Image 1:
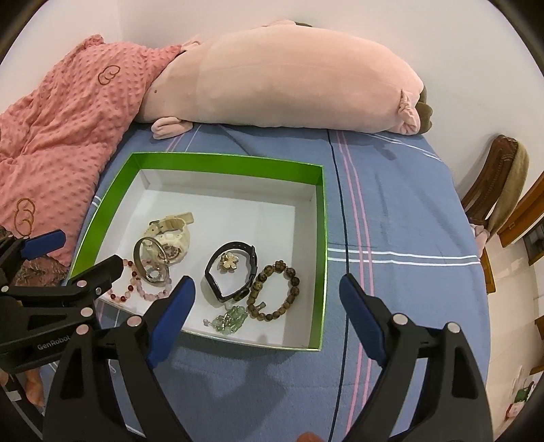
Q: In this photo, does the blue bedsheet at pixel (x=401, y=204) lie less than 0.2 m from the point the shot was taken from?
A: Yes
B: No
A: B: No
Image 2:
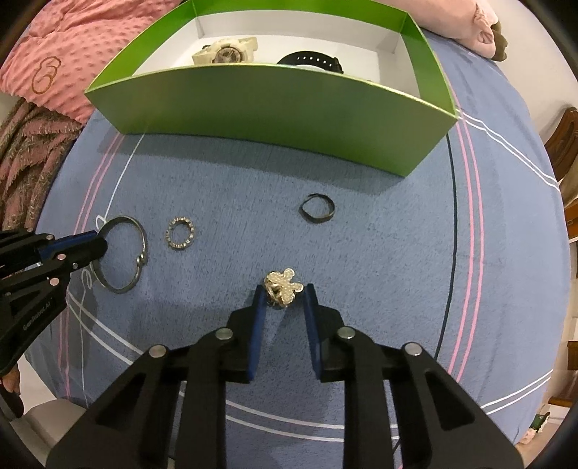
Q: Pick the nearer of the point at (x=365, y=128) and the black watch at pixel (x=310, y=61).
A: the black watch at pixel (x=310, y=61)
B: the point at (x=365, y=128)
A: B: the point at (x=365, y=128)
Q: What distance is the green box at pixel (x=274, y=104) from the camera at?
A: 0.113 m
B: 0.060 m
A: A: 0.113 m
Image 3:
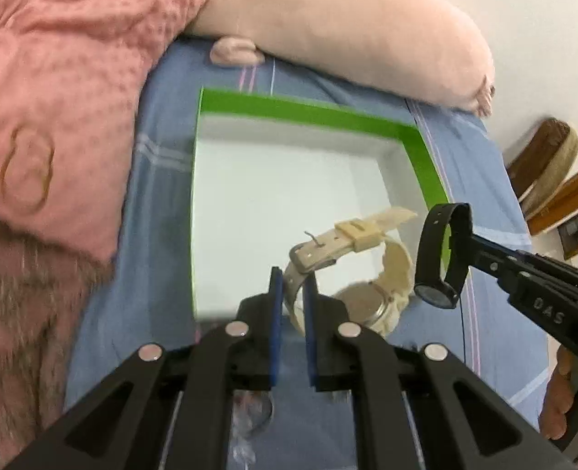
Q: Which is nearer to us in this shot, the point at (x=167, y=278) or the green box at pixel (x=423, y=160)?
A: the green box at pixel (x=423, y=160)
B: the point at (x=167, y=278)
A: B: the point at (x=167, y=278)
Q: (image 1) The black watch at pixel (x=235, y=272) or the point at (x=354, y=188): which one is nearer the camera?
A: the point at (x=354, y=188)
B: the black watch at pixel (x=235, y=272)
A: B: the black watch at pixel (x=235, y=272)
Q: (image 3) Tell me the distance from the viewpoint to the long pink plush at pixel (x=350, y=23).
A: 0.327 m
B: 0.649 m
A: A: 0.327 m
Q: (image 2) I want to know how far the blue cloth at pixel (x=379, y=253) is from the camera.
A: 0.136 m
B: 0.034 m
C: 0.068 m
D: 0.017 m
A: A: 0.136 m
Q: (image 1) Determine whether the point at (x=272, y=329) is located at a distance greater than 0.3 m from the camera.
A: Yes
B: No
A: B: No
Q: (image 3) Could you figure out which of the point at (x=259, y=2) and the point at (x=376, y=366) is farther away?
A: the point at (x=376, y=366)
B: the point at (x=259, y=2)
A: B: the point at (x=259, y=2)
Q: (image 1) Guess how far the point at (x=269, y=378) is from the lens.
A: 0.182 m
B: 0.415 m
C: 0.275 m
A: A: 0.182 m
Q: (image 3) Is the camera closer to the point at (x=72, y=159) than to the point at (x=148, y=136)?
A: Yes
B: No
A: A: Yes
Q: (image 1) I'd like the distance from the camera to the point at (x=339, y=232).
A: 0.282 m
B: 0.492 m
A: A: 0.282 m
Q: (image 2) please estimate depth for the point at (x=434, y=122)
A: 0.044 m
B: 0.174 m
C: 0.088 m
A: C: 0.088 m
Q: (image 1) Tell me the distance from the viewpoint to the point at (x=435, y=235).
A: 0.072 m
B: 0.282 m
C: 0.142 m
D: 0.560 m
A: B: 0.282 m
